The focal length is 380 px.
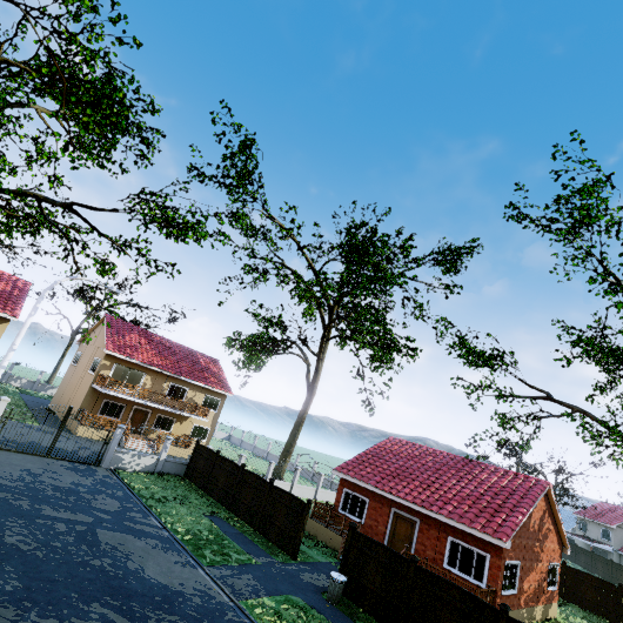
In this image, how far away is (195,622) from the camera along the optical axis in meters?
10.7

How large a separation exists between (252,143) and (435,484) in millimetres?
28276

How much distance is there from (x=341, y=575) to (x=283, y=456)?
81.5 feet

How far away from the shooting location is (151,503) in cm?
1875

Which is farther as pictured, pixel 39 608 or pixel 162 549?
pixel 162 549

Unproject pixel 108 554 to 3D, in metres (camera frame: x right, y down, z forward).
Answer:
(-6.83, 8.12, 12.63)

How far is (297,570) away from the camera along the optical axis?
1662cm

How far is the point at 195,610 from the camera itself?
36.8ft

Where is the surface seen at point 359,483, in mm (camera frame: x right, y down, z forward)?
(2849, 10475, 23397)

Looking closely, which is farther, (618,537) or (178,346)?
(618,537)

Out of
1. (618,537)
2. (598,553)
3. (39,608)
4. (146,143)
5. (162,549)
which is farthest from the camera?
(598,553)

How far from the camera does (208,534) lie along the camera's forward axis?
17.4m

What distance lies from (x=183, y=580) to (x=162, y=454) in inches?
531

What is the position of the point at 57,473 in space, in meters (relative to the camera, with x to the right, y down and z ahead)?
(-12.79, 8.07, 18.67)

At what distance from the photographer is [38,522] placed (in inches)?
515

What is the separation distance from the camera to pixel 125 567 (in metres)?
12.2

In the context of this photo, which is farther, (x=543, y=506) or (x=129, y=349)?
(x=129, y=349)

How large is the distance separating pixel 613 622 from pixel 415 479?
696 inches

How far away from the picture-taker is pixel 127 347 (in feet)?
110

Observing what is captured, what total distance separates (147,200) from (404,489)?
793 inches

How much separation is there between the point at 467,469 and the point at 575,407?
8199 millimetres

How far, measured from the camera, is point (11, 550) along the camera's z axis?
10892 millimetres

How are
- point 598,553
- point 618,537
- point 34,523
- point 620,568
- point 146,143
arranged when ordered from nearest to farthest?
point 34,523, point 146,143, point 620,568, point 618,537, point 598,553
